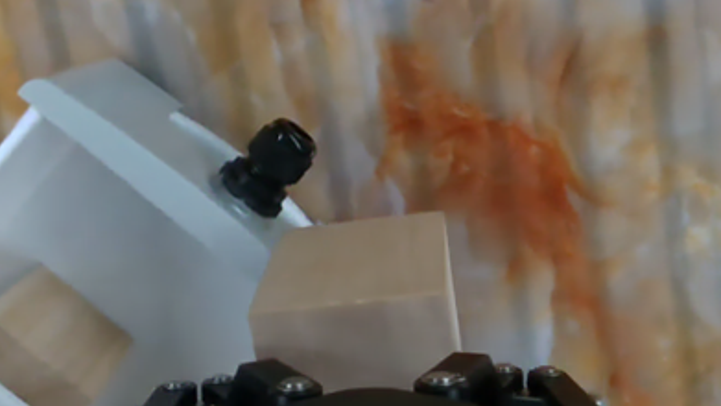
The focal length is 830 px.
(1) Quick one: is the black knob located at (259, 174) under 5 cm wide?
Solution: yep
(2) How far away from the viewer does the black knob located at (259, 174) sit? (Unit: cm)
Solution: 32.9 cm from the camera.
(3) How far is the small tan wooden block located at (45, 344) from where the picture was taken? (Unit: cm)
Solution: Depth: 36.8 cm.
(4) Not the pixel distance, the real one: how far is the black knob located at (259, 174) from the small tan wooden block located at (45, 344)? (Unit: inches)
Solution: Straight line: 5.2 in.
